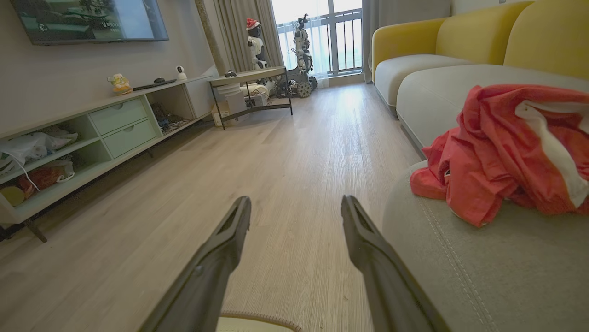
[request] How distant is pixel (407, 15) from pixel (417, 31) (m)?
[reply] Roughly 0.79 meters
[request] Please give distance of pixel (186, 151) from pixel (442, 130). Give it in m.
[reply] Roughly 1.80 meters
[request] How far is it from pixel (150, 137) over to pixel (548, 227) (m)?
[reply] Roughly 1.98 meters
[request] what depth is pixel (186, 151) at
Give it in m.
[reply] Roughly 1.91 meters
[request] Pixel (150, 137) vs pixel (147, 71): is the first one farther from the camera?
[reply] No
[request] What's nearer the camera in this picture, pixel (548, 227) or pixel (442, 130)?
[reply] Pixel (548, 227)
